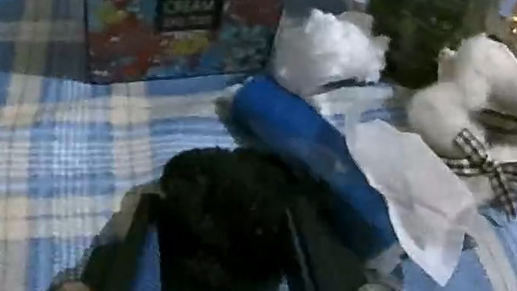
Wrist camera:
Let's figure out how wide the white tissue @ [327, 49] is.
2.4 cm
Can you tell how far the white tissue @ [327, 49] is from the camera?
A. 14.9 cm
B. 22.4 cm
A
